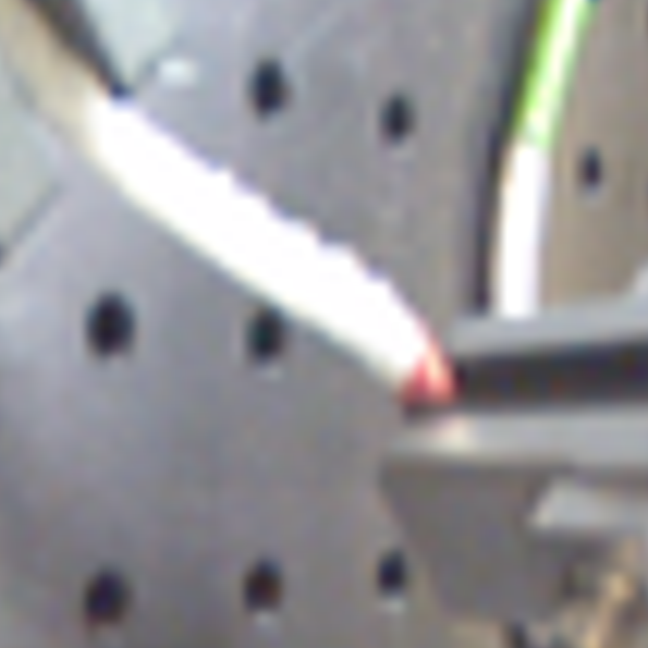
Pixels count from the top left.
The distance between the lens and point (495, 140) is 7.8 inches.
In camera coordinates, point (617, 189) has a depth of 8.7 inches.
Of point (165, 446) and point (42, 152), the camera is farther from point (165, 446).
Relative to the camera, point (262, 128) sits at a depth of 6.5 inches.
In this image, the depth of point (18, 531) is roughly 5.5 inches.
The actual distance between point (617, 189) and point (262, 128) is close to 3.2 inches.
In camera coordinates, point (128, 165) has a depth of 4.9 inches.
